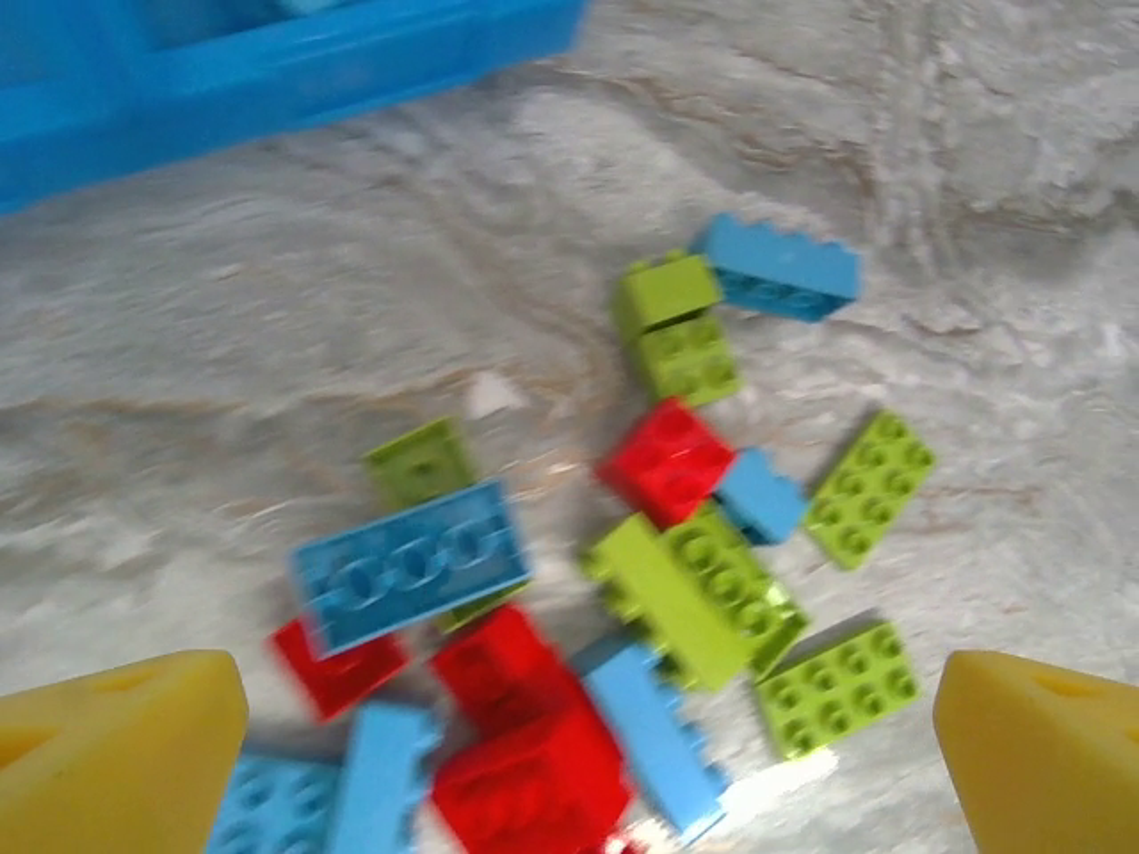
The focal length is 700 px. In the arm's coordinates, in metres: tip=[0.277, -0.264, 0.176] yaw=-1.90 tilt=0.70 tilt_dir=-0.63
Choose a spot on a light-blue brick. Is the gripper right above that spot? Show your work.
Light-blue brick: pixel (408, 568)
Going straight down, the gripper lands at: (487, 628)
Gap right in the picture ≈ -0.024 m
Gap up in the picture ≈ 0.017 m
Picture right, in the arm's axes = (cos(yaw), sin(yaw)) = (cos(-1.90), sin(-1.90)) = (-0.323, -0.946)
Picture up, in the arm's axes = (-sin(yaw), cos(yaw)) = (0.946, -0.323)
Move = gap right * picture right + gap up * picture up = -0.024 * (-0.323, -0.946) + 0.017 * (0.946, -0.323) = (0.024, 0.017) m
New position = tip + move = (0.277, -0.264) + (0.024, 0.017) = (0.301, -0.247) m
Distance to move = sqrt(0.024^2 + 0.017^2) = 0.029 m
Lined up (within 0.02 m)? 0.029 >= 0.02, so no
